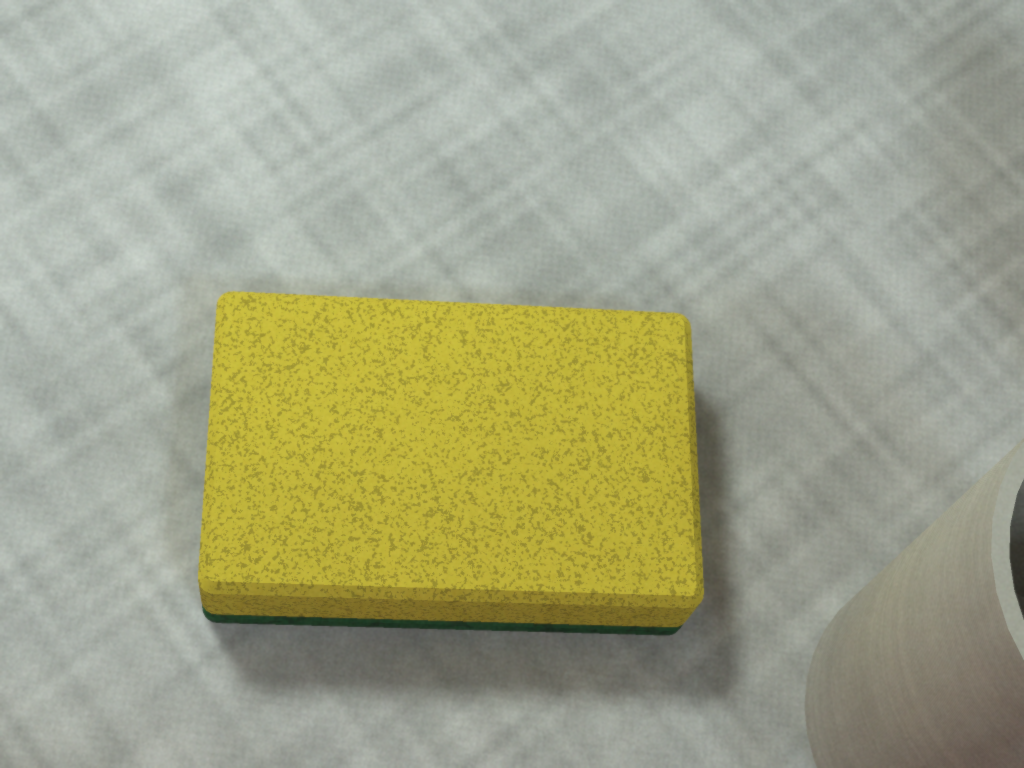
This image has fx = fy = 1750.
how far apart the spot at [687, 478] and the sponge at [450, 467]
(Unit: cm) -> 5.0
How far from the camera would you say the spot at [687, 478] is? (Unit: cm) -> 37.0
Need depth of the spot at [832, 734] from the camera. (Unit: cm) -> 36.2
